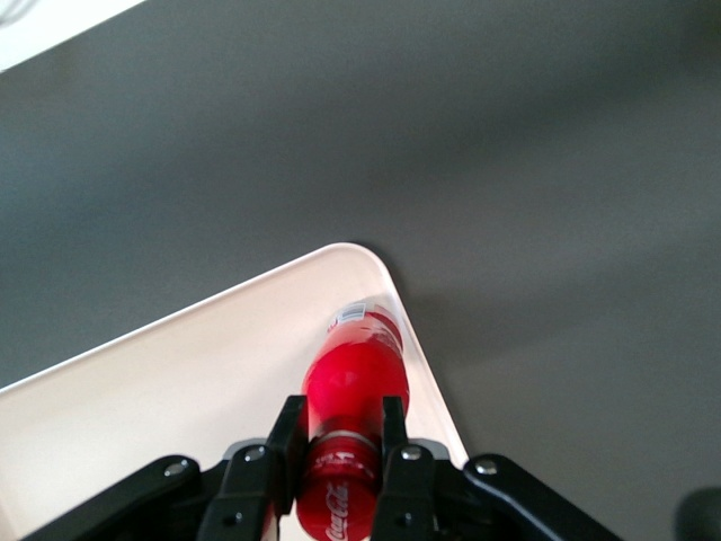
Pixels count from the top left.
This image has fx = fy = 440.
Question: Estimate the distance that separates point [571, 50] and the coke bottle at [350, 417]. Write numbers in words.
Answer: two hundred ninety-one millimetres

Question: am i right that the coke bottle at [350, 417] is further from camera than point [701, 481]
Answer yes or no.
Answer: no

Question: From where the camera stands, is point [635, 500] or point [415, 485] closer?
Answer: point [415, 485]

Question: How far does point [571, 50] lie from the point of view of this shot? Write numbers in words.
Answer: two hundred ninety-seven millimetres

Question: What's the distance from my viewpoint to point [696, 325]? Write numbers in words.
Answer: three hundred three millimetres

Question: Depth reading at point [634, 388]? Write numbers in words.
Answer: three hundred eight millimetres

